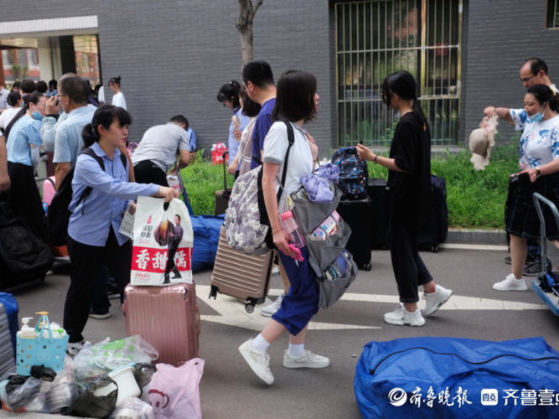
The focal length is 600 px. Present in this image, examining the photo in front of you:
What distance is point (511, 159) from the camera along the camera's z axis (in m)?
9.82

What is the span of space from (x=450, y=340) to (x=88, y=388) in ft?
6.81

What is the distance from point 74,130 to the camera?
5.07 metres

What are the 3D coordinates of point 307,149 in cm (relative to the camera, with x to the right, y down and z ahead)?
(17, -37, 368)

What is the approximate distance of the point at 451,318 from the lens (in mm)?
4898

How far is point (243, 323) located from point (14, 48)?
17876 mm

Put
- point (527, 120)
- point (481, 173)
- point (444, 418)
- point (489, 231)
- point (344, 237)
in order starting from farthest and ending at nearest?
point (481, 173), point (489, 231), point (527, 120), point (344, 237), point (444, 418)

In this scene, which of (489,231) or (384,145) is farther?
(384,145)

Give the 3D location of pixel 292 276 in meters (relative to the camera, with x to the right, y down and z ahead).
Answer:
(0.08, 0.41, 3.66)

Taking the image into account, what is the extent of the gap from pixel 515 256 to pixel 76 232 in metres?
3.79

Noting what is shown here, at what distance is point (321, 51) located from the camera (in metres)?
12.1

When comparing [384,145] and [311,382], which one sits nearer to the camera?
[311,382]

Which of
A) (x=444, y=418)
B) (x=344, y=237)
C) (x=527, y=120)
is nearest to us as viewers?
(x=444, y=418)

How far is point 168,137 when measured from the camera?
19.0 feet

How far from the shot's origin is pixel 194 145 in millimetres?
13045

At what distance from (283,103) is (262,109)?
78 cm

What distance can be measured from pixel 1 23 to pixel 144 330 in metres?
13.2

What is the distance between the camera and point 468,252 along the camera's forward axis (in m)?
6.83

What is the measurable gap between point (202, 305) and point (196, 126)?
854 cm

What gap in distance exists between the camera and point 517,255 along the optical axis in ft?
17.8

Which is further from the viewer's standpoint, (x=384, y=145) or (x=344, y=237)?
(x=384, y=145)

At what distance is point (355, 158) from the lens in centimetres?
618

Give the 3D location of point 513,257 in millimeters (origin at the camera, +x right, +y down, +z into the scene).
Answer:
(2123, 438, 5487)
